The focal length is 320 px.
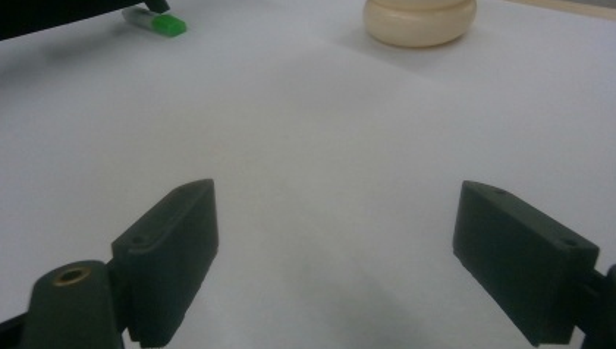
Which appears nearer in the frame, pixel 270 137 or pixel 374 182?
pixel 374 182

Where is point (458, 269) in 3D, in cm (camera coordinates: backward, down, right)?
(-14.9, 4.4, 7.0)

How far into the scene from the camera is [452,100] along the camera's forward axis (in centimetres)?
23.6

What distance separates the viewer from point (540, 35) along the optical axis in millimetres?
291

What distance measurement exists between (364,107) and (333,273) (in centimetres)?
13.4

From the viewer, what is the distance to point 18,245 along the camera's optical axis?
0.591 feet

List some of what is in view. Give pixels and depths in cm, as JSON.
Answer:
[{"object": "pen", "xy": [162, 22], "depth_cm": 36.4}]

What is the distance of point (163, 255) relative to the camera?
0.212 feet

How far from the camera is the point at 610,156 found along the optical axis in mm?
185

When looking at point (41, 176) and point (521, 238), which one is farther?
point (41, 176)

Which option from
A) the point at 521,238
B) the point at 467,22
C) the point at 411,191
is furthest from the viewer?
the point at 467,22

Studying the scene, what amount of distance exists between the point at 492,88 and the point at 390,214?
0.483ft

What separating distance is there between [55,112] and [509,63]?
389 millimetres

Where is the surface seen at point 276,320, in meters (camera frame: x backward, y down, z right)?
(-0.140, 0.064, -0.014)

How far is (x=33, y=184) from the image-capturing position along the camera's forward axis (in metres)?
0.21

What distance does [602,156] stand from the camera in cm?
18.6

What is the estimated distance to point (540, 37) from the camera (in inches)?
11.34

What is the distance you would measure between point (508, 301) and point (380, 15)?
276 millimetres
